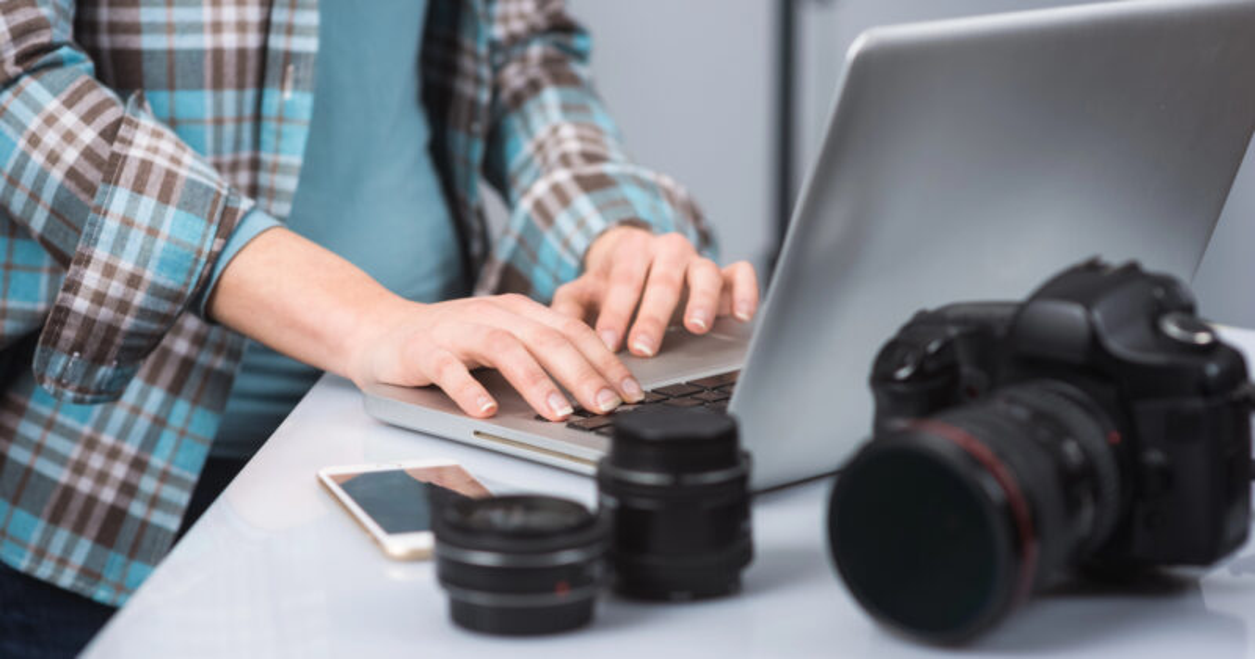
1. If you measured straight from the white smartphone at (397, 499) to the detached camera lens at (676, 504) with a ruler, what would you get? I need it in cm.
Somewhere around 19.1 cm.
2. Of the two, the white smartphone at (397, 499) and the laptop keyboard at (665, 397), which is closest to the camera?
The white smartphone is closest.
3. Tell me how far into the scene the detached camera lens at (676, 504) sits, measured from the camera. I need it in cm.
Depth: 84.0 cm.
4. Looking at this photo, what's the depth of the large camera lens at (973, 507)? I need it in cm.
Its depth is about 78.2 cm.
